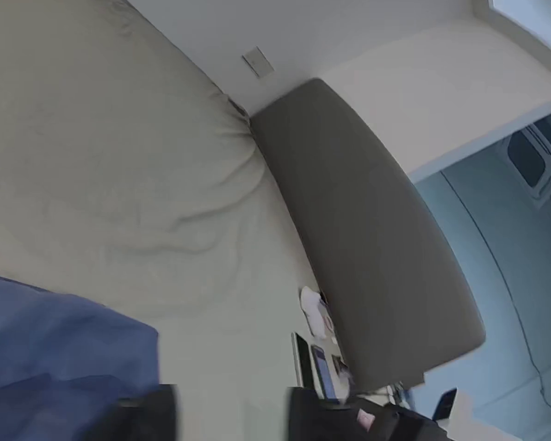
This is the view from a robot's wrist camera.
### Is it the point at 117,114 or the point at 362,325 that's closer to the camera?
point at 117,114

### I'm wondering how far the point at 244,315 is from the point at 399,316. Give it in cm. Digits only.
61.6

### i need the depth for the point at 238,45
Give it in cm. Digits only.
119.5

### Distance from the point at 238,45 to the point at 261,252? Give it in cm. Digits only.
115.6

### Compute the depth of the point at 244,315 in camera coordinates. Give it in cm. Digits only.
40.8

